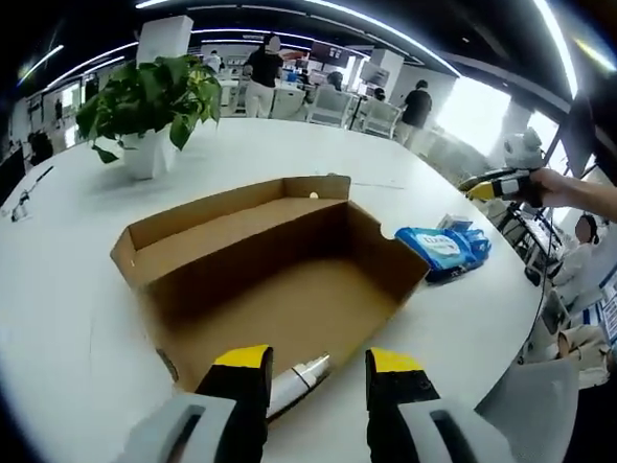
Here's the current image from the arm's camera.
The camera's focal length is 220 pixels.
Question: Which of the brown cardboard shoe box near column 278, row 278 and the spot at column 172, row 300 is the camera farther from? Use a full sentence.
Answer: Of the pair the brown cardboard shoe box near column 278, row 278 and the spot at column 172, row 300, the one farther out is the brown cardboard shoe box near column 278, row 278.

Question: Report the depth value at the spot at column 157, row 257. Measure in centimeters. Use a full sentence.
Answer: The distance from the camera to the spot at column 157, row 257 is 20.8 centimetres.

Question: What distance separates the spot at column 311, row 334 from the brown cardboard shoe box near column 278, row 278? Measure in centimeters. Use a full sentence.
Answer: Measured point to point, the spot at column 311, row 334 and the brown cardboard shoe box near column 278, row 278 are 8.9 centimetres apart.

Question: what is distance between the spot at column 427, row 218 and the spot at column 177, row 212
Measure in centimeters. Use a full sentence.
Answer: The segment joining the spot at column 427, row 218 and the spot at column 177, row 212 has a length of 56.8 centimetres.

Question: Answer this for the image: the spot at column 218, row 177 closer to the camera than the spot at column 177, row 212?
Answer: No

Question: what depth is the spot at column 427, row 218 at
Measure in centimeters. Use a full sentence.
Answer: Measured from the camera, the spot at column 427, row 218 is 53.0 centimetres away.

Question: Quick sanity check: the spot at column 311, row 334 more than 20 centimetres out from the camera?
Answer: Yes

Question: Report the depth value at the spot at column 398, row 273. Measure in centimeters. Use a full sentence.
Answer: Along the camera's viewing axis, the spot at column 398, row 273 is 28.2 centimetres out.

